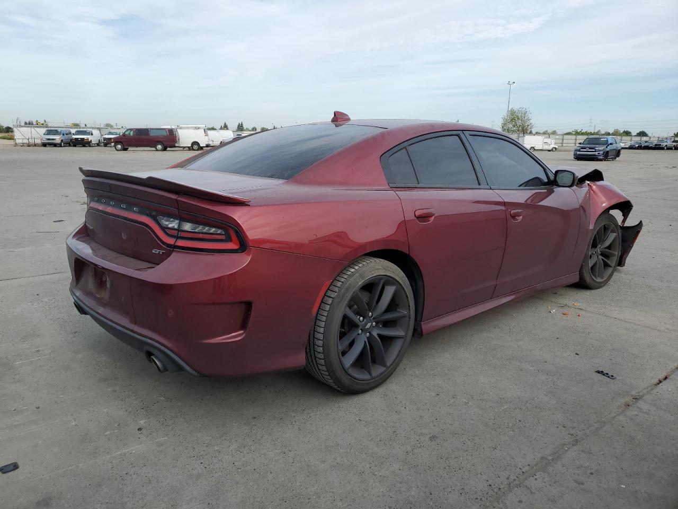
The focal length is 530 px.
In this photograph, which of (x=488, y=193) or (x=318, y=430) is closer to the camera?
(x=318, y=430)

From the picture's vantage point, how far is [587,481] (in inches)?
87.1

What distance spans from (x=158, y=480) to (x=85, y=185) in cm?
177

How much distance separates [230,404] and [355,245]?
1084 mm

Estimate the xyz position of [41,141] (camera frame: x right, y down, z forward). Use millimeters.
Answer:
(-26030, -9851, 46125)

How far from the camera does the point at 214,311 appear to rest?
230 centimetres

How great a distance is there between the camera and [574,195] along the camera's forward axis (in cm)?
421

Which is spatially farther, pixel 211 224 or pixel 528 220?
pixel 528 220

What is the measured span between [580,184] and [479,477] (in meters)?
2.98

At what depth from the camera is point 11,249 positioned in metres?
5.96

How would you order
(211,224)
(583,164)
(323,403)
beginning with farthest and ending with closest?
1. (583,164)
2. (323,403)
3. (211,224)

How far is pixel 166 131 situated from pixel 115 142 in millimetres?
3760

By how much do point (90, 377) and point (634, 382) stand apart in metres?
3.16

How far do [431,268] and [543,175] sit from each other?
157 cm

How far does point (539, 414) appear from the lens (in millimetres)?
2715

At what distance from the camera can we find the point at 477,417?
270cm

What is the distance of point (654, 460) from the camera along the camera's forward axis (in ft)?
7.73

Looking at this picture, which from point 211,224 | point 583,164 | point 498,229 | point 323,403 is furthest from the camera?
point 583,164

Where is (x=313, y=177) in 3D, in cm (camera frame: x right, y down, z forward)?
(-13, -40, 277)

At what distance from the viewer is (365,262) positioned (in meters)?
2.75

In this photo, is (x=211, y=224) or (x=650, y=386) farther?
(x=650, y=386)

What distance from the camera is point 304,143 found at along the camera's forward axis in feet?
10.7

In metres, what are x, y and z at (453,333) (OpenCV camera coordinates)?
(0.82, 0.57, 3.81)
